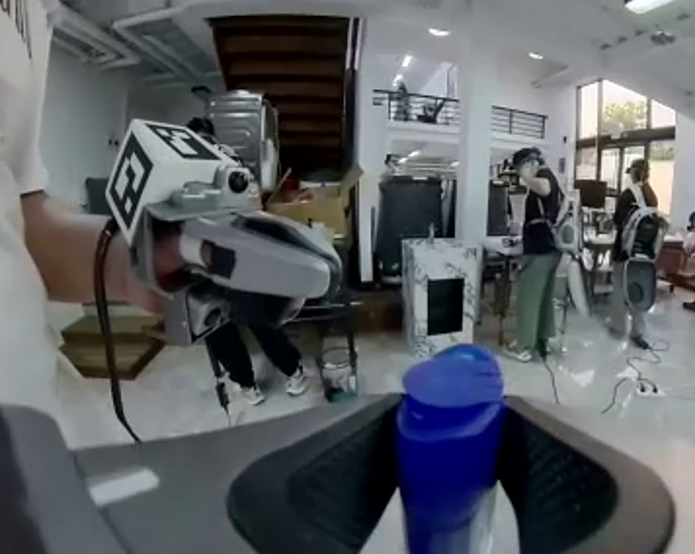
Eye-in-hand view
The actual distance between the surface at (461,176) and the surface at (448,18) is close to 141 centimeters.
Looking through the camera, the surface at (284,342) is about 186 centimeters away.
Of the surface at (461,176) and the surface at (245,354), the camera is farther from the surface at (461,176).
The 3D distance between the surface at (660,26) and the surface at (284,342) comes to 406 centimeters.
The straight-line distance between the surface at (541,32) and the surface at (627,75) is 139 centimeters.
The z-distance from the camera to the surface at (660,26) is 103 centimeters.
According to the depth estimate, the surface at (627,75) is 189 centimeters from the camera.
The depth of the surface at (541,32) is 184 centimeters.
